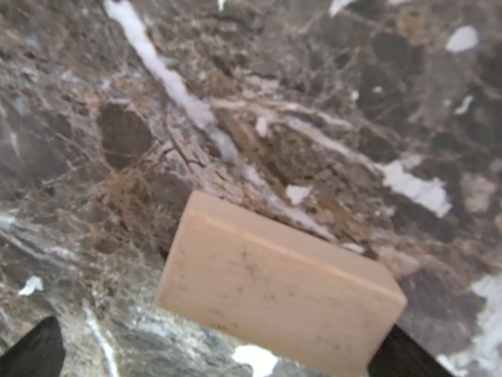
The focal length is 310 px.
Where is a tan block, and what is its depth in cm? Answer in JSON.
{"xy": [254, 278], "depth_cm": 7.9}
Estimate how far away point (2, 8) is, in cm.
8.3
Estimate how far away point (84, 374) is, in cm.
11.6
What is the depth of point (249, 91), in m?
0.083
